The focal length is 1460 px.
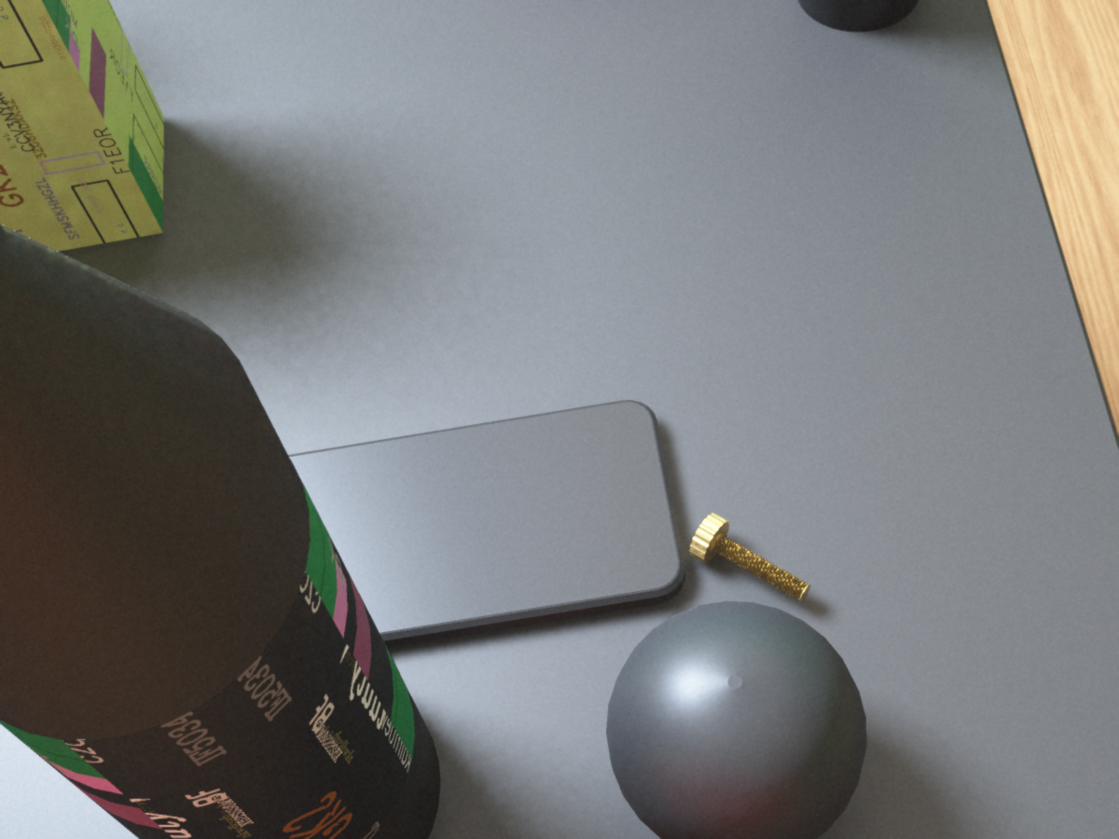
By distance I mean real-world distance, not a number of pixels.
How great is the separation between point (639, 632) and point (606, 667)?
0.57 inches

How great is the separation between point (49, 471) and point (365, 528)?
0.755ft

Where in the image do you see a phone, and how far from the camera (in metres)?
[503, 521], 0.448 metres

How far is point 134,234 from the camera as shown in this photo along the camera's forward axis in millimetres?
533

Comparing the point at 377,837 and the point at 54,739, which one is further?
the point at 377,837

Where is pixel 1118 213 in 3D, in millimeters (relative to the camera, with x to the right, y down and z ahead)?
(544, -201, 1425)

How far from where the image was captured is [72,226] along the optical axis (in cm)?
52.5

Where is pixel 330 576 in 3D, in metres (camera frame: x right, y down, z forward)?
(-0.047, 0.032, 0.302)

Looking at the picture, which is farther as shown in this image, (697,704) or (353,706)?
(697,704)

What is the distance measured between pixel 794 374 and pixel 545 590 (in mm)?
111

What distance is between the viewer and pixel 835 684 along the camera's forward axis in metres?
0.360

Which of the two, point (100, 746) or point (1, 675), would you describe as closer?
point (1, 675)

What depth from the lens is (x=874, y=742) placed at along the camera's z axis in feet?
1.338

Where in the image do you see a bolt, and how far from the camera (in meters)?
[732,551], 0.433 meters

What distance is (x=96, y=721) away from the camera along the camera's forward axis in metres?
0.263

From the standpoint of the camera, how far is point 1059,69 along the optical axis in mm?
1531

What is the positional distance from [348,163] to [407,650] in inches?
7.82

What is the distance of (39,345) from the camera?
218mm

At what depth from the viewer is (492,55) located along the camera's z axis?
1.858ft
